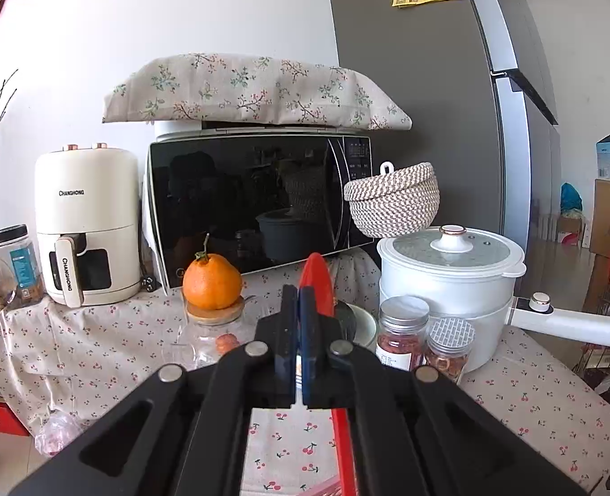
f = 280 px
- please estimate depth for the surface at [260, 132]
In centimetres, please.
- About 44.0 centimetres from the camera.
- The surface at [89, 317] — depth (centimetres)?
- Roughly 37.8 centimetres from the viewpoint.
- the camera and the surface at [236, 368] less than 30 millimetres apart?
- no
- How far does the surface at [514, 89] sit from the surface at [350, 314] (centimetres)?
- About 55.3 centimetres apart.
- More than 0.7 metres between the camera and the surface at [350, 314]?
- no
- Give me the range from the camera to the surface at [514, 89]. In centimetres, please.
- It's roughly 37.2 centimetres from the lens.
